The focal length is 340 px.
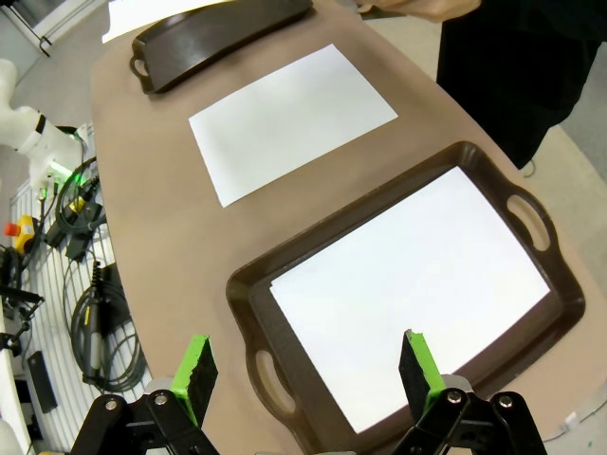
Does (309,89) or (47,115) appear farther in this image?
(47,115)

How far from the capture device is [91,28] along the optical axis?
2.76 meters

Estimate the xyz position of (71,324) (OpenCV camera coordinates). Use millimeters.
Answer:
(-534, 200, 638)

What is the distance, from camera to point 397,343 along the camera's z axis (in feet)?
1.24

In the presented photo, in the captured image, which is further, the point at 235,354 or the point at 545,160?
the point at 545,160

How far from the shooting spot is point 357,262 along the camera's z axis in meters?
0.42

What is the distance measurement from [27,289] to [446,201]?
1.02 metres

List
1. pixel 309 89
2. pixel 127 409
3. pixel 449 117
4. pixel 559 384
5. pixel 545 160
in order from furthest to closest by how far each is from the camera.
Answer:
pixel 545 160 → pixel 309 89 → pixel 449 117 → pixel 559 384 → pixel 127 409

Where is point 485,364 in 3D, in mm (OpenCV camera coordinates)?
(212, 150, 347)

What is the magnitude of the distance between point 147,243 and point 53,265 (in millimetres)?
466

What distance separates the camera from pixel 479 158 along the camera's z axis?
16.31 inches

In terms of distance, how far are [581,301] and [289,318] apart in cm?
37.9

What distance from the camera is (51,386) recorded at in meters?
0.61

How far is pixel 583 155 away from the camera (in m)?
1.21

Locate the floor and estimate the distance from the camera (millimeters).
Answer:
[582, 204], 1145 millimeters

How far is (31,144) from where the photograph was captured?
2.088 feet

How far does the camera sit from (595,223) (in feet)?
3.63

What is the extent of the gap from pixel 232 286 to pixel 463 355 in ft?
0.96
